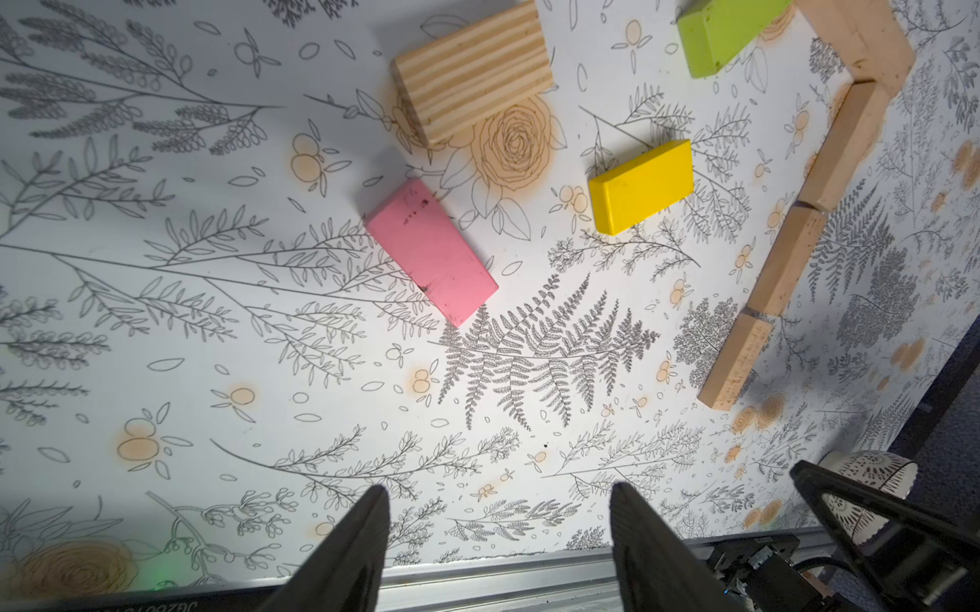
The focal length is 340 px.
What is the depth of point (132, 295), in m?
0.127
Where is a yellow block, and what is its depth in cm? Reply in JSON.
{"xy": [641, 185], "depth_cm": 18.0}
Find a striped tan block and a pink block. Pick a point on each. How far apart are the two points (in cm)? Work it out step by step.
Striped tan block: pixel (471, 69), depth ≈ 13.1 cm
Pink block: pixel (430, 252), depth ≈ 14.8 cm
Difference across the image ≈ 6.6 cm
Depth difference = 14.8 - 13.1 = 1.7 cm
Straight-line distance = √(difference across the image² + depth difference²) = √(6.6² + 1.7²) = 6.8 cm
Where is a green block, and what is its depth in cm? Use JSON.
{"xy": [726, 32], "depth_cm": 16.9}
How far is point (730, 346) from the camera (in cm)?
27.2
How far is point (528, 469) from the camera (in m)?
0.238
